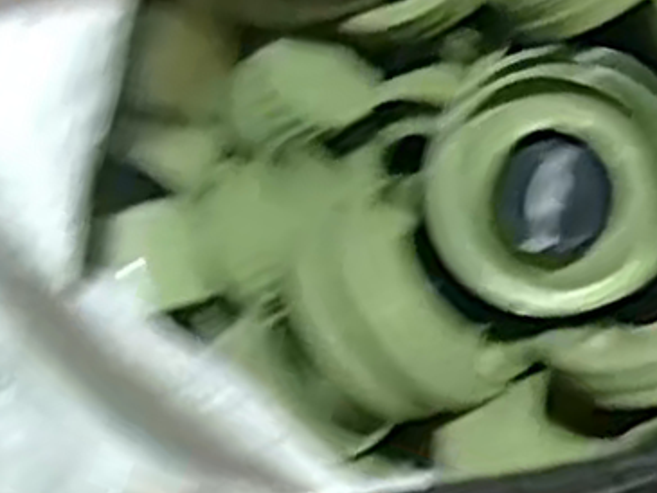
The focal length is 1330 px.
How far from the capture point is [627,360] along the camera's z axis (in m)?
0.737

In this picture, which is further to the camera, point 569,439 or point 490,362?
point 569,439

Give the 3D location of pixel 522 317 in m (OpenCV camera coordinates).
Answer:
(0.107, 0.039, 0.745)

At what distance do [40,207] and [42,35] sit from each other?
0.255 feet

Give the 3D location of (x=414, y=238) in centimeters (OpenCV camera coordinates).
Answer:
(4.9, -0.5, 76.0)

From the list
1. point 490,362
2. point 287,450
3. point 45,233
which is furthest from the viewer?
point 490,362

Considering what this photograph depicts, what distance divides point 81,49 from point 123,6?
0.035 metres

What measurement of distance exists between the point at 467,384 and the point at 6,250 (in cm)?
28.1

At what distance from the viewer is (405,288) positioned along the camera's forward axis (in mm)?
736

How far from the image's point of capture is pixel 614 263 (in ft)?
2.421

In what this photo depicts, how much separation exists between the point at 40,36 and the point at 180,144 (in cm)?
25.1

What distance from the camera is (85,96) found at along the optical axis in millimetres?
572

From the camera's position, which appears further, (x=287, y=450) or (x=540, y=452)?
(x=540, y=452)

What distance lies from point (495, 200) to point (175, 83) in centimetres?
21.7

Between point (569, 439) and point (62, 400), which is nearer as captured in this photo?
point (62, 400)

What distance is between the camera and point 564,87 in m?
0.736

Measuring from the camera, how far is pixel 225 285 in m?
0.819

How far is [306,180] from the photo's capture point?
0.860 m

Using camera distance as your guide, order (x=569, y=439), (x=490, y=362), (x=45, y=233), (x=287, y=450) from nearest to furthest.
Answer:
1. (x=45, y=233)
2. (x=287, y=450)
3. (x=490, y=362)
4. (x=569, y=439)

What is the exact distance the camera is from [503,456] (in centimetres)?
83.5

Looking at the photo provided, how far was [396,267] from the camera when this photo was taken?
29.13 inches

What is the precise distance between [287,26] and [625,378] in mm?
293

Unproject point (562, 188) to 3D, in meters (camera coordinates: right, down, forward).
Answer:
(0.127, -0.032, 0.734)
